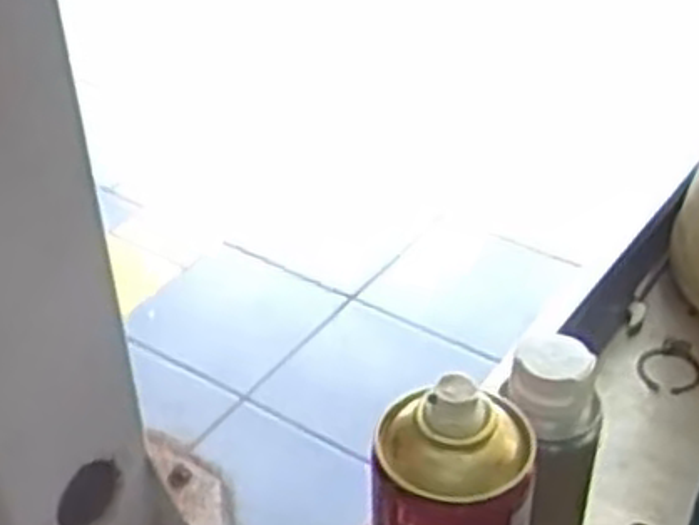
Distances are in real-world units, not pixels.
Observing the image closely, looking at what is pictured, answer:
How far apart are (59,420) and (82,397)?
0.043 m

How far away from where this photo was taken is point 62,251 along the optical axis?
1.166 metres

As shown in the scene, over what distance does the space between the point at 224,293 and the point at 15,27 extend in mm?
888

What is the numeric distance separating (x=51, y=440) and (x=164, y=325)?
22.32 inches

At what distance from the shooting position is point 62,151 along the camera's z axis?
1.112 metres

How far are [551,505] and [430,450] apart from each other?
152mm

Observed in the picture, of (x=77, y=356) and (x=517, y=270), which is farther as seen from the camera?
(x=517, y=270)

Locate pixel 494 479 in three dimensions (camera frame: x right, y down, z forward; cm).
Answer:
(5.5, 8.3, 41.8)

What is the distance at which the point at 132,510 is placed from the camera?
4.514 ft

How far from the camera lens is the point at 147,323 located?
1.788m

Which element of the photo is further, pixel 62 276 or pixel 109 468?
pixel 109 468

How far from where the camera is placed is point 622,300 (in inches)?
28.56

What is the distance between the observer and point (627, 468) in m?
0.615

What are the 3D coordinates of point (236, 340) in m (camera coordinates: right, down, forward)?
(-0.182, 0.125, 1.741)

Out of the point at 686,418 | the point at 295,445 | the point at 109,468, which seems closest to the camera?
the point at 686,418

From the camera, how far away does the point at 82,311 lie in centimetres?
123.7

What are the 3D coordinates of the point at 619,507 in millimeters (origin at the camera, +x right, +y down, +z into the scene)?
(147, 134, 596)

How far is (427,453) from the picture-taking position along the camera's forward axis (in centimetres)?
41.7

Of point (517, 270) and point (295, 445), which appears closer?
point (295, 445)

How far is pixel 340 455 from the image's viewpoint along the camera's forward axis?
5.256 feet

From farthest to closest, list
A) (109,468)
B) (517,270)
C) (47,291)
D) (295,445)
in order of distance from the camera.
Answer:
(517,270) → (295,445) → (109,468) → (47,291)

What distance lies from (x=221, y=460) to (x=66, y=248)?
1.906ft

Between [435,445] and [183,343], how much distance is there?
1.371 metres
